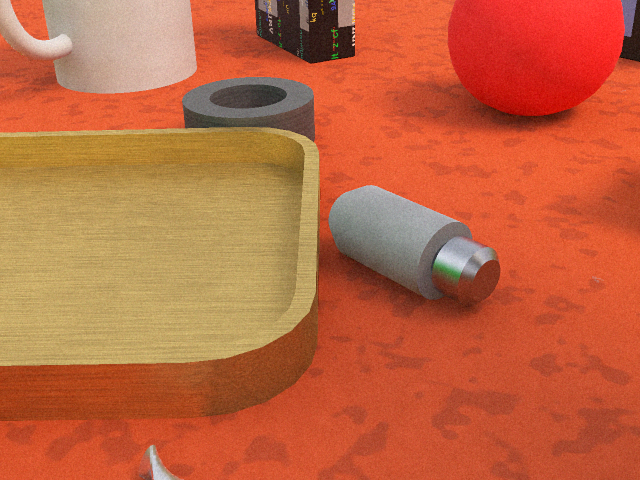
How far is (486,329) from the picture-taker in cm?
20.6

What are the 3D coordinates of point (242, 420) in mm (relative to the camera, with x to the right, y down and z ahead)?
(-18, 41, 177)

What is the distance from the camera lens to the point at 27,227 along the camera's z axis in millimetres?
259

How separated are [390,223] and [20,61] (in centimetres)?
32.3

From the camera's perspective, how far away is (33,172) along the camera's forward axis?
30.1cm

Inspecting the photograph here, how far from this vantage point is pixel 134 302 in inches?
8.54

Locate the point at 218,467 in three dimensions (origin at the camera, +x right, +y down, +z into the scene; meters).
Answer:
(-0.021, 0.048, 0.165)

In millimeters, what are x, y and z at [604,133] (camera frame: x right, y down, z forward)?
(119, -45, 329)

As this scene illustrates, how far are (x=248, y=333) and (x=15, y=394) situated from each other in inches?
2.25

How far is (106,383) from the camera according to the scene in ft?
0.571

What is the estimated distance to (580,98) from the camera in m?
0.329

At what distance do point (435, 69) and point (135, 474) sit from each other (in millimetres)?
307

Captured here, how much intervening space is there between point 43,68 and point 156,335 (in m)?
0.290

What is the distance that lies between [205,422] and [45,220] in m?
0.119

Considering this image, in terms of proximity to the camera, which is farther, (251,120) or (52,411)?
(251,120)

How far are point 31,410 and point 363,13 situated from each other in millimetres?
424

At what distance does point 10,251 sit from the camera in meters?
0.245

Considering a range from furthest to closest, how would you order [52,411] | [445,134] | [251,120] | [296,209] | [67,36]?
[67,36] > [445,134] > [251,120] > [296,209] > [52,411]

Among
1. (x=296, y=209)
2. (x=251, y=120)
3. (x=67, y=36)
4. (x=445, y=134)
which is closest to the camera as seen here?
(x=296, y=209)

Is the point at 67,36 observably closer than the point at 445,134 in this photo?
No

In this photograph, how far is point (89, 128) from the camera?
0.352m

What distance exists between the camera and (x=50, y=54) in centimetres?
38.0

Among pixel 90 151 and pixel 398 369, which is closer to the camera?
pixel 398 369
